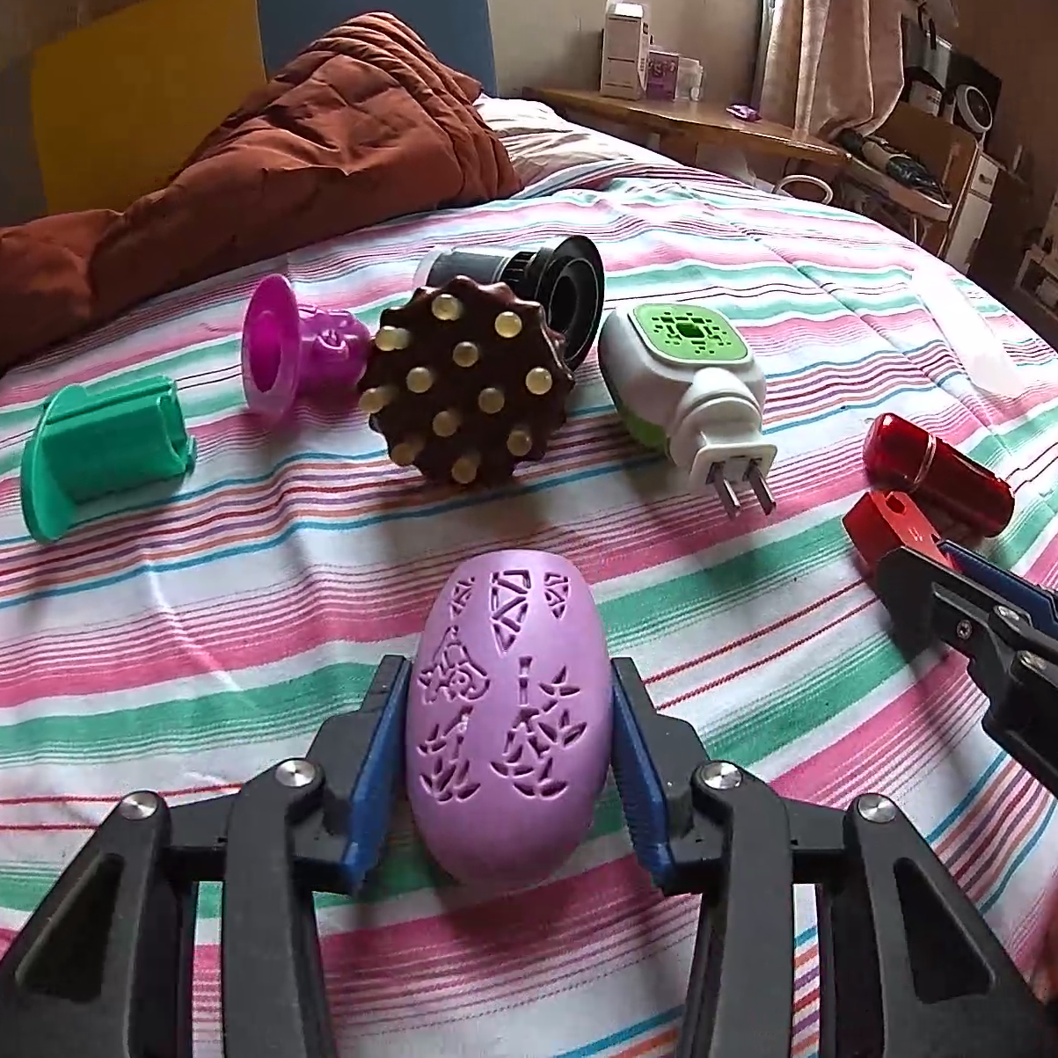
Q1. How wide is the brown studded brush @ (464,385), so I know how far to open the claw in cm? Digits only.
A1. 6.0

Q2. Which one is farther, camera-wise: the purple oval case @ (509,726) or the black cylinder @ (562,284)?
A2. black cylinder

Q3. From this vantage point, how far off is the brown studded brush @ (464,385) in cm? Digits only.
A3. 14.7

